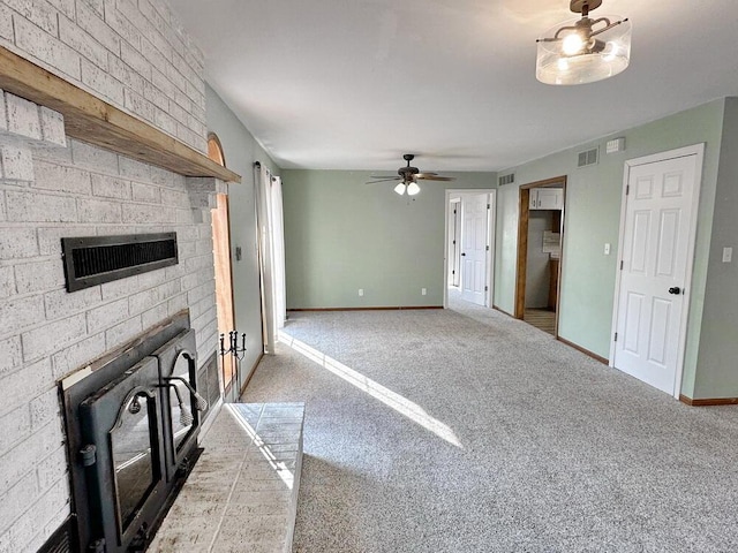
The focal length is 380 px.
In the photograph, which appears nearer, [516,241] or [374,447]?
[374,447]

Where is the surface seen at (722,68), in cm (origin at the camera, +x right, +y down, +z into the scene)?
(209, -123, 224)

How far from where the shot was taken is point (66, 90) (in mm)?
756

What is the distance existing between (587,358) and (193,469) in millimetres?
3984

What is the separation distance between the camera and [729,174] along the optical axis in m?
2.83

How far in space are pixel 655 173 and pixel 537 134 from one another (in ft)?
3.59

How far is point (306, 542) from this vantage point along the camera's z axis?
1736mm

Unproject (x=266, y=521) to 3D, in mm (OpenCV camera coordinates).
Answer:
(-391, 938, 1456)

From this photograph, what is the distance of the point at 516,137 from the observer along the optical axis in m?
4.00

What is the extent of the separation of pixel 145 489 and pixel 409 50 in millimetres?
2304

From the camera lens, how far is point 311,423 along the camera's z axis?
2.79m

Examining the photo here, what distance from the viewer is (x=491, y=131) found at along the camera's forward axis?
375 centimetres

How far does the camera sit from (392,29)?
1787mm

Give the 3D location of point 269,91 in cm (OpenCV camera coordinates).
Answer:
(-69, -128, 263)

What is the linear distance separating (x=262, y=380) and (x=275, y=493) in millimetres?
2031

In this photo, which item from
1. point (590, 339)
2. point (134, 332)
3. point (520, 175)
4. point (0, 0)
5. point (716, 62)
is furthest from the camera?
point (520, 175)

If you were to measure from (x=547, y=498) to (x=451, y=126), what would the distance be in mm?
2979

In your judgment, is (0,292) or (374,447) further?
(374,447)

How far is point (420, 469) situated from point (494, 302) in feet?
15.9

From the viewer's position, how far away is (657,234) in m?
3.33

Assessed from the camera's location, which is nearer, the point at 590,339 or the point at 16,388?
the point at 16,388

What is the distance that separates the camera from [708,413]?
2.94 metres

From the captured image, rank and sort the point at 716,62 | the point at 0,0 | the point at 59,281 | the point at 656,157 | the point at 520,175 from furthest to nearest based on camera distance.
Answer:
the point at 520,175
the point at 656,157
the point at 716,62
the point at 59,281
the point at 0,0
